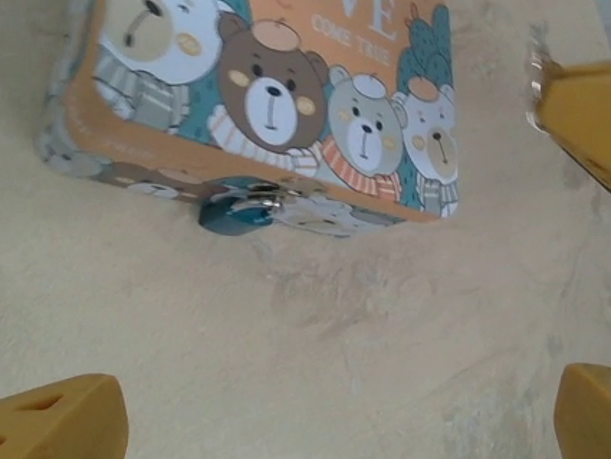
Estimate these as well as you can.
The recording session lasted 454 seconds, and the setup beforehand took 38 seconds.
The point at 209,38 — depth? [centimetres] Leave out the unit.
19
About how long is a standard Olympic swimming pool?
50 metres
Is it the point at 315,102 or the point at 230,225 that's farther from the camera?
point at 230,225
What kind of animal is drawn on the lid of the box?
The lid is decorated with cartoon bears.
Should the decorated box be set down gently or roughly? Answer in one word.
Gently
Can you measure the point at 315,102 to the point at 104,38? [centimetres] Leave out the unit.
8
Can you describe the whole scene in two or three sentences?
A decorated box with cartoon bears on its lid sits on a mottled beige surface, with a small dark teal padlock at its front. Yellow gripper parts show at the edges of the view, and a blurry shiny object is near the one at the upper right.
How far is it from the point at 352,61 over to the padlock near 236,207? [centimetres] Leave out the unit.
8
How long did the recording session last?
454 seconds
